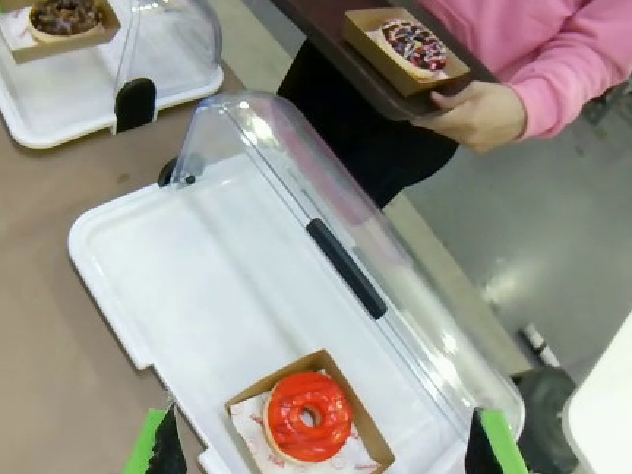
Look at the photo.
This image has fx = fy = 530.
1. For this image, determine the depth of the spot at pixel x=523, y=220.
241.8 centimeters
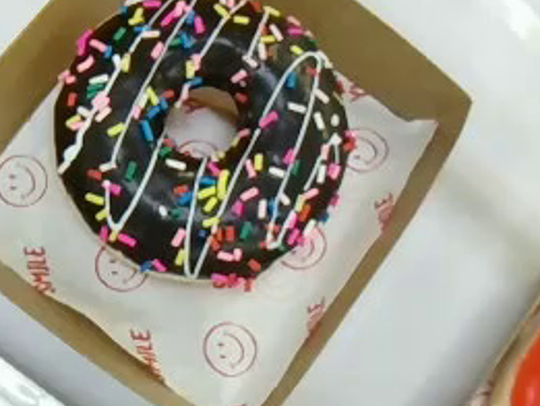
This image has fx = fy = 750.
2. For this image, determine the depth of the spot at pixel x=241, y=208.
21.7 centimeters
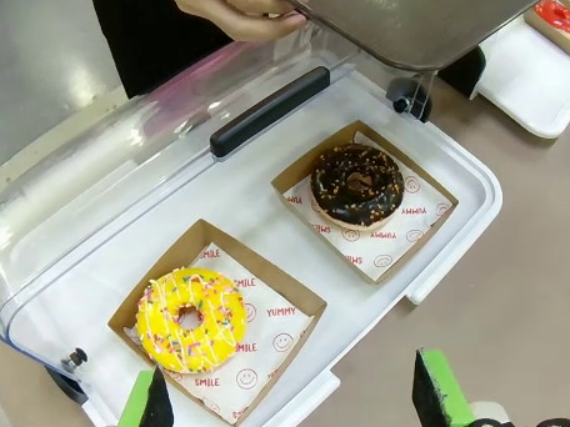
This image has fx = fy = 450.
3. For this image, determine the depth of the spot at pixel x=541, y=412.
35.8 centimeters
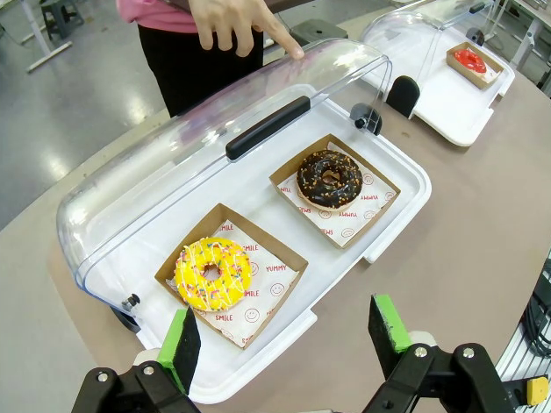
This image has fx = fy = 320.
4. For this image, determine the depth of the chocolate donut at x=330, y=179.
43.8 centimeters
